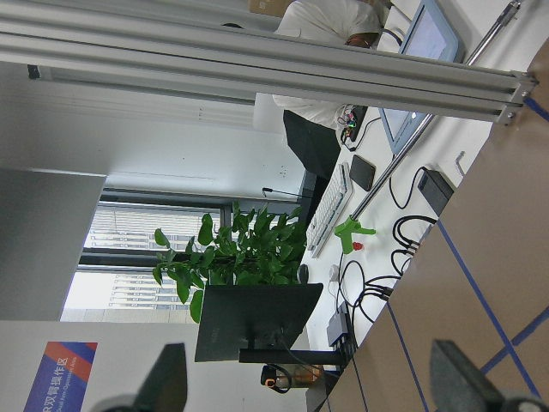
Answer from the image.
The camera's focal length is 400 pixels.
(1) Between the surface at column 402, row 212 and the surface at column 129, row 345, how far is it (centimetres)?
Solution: 219.3 cm
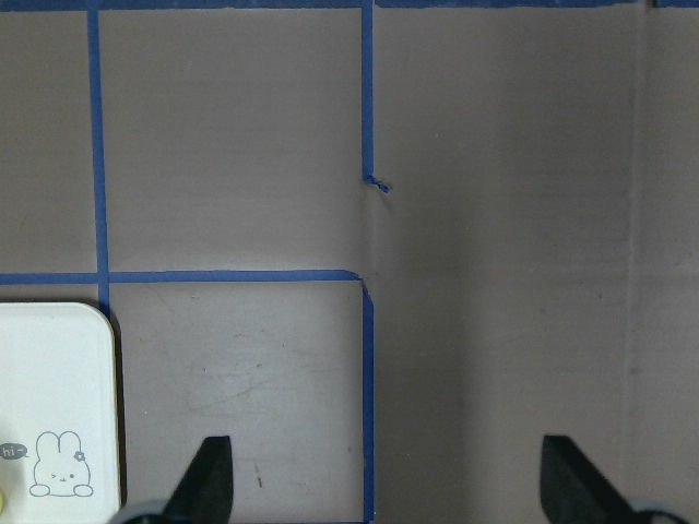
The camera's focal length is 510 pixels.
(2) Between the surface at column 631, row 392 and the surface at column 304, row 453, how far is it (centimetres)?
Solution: 30.9 cm
